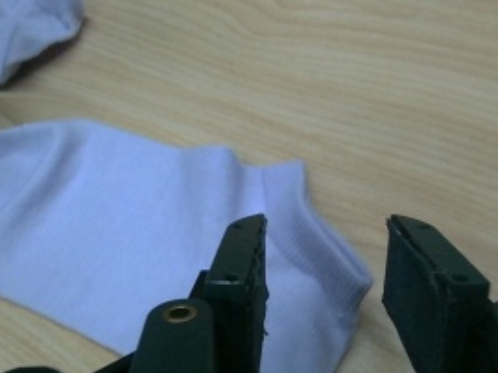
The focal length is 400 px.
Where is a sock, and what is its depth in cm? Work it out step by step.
Location: (87, 211)
Edges: (97, 340), (218, 148)
Size in pixels = sqrt((218 - 97)^2 + (340 - 148)^2) = 227 px
True size: about 8.3 cm
Distance from the camera = focal length * true size / size in pixels = 400 * 8.3 / 227 = 14.6 cm
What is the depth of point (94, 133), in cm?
17.9
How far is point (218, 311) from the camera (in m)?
0.072
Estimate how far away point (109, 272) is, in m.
0.146
